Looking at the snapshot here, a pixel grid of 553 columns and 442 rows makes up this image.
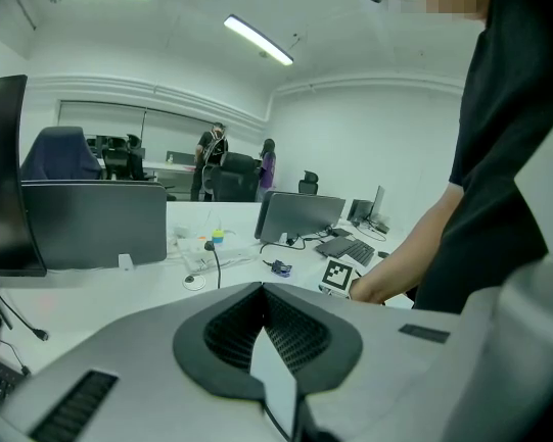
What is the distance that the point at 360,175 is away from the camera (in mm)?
2349

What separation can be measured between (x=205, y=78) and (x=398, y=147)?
370.0 cm

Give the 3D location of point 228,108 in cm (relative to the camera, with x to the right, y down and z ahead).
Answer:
(-93.0, -224.9, 253.5)

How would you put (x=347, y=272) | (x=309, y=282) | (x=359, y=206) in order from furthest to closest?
(x=359, y=206), (x=309, y=282), (x=347, y=272)

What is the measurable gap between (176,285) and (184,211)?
583 millimetres

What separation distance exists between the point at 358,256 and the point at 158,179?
357.3 centimetres

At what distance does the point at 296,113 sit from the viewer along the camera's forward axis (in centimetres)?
302.9

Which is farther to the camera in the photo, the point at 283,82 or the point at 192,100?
the point at 283,82

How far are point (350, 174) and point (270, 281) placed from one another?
2.541m

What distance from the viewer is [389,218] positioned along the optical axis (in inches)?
81.16

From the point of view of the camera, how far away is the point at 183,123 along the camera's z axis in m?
2.599

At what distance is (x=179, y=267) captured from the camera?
435 mm

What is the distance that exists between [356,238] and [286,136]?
299.9cm

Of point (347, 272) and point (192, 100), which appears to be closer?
point (347, 272)

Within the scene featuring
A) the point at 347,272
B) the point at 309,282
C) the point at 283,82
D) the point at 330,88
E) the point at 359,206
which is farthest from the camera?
the point at 283,82

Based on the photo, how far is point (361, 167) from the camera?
2.323 m

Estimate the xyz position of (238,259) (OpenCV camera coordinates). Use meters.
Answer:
(-0.139, 0.146, 0.558)

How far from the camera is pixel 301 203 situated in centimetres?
77.0

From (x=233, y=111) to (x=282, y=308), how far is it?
3.562 meters

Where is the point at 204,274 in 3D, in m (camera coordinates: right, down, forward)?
(-0.225, 0.174, 0.454)

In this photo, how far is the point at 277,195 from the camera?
629 millimetres

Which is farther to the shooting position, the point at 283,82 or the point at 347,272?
the point at 283,82

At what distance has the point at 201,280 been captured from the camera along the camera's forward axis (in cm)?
42.6
